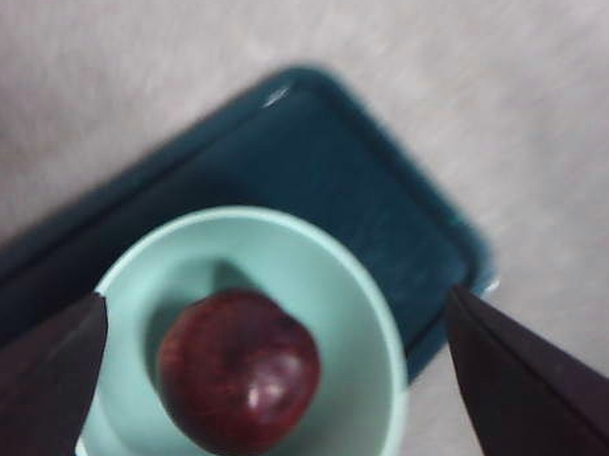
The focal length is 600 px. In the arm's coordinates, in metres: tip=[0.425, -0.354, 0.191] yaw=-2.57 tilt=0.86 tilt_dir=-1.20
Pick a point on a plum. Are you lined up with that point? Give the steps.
Plum: at (239, 370)
Spot straight below the gripper: (216, 379)
Gap right in the picture ≈ 0.008 m
Gap up in the picture ≈ 0.003 m
Picture right, in the arm's axes = (cos(yaw), sin(yaw)) = (cos(-2.57), sin(-2.57)) = (-0.841, -0.541)
Picture up, in the arm's axes = (-sin(yaw), cos(yaw)) = (0.541, -0.841)
Move = gap right × picture right + gap up × picture up = 0.008 × (-0.841, -0.541) + 0.003 × (0.541, -0.841) = (-0.005, -0.007) m
Goal = tip + move = (0.425, -0.354) + (-0.005, -0.007) = (0.420, -0.361) m
Length of the move = √((-0.005)² + (-0.007)²) = 0.009 m
Lined up (within 0.02 m)? 0.009 < 0.02, so yes
